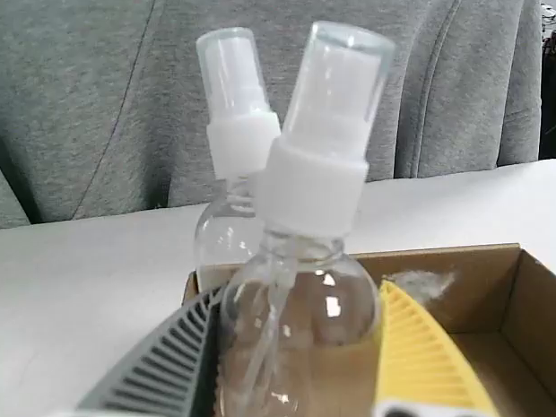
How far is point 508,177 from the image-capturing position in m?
0.393

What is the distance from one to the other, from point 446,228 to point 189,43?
24.0 cm

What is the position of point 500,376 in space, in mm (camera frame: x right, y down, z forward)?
(113, 85, 205)

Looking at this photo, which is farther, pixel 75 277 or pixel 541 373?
pixel 75 277

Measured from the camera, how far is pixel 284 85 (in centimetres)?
31.3

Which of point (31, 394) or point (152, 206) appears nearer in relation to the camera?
point (31, 394)

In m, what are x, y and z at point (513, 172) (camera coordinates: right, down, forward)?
(0.233, -0.036, 0.402)

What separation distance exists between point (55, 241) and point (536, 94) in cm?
44.6

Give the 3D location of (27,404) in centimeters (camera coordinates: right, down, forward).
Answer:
(-12.0, 9.4, 19.4)

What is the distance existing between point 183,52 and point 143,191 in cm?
12.6

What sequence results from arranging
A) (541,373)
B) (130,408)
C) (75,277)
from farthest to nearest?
(75,277) → (541,373) → (130,408)

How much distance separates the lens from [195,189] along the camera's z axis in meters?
0.360

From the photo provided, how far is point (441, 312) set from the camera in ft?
0.730

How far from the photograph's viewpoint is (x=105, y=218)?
13.89 inches

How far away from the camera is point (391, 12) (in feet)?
0.974

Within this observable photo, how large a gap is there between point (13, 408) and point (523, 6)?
0.451 m

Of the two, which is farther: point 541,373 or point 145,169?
point 145,169

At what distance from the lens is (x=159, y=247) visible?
1.022 ft

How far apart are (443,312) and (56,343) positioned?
0.216m

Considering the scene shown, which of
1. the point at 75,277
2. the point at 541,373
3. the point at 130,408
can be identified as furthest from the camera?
the point at 75,277

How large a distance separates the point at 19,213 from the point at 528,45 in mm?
463

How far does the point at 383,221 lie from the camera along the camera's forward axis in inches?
13.19

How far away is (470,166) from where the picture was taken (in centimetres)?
40.2
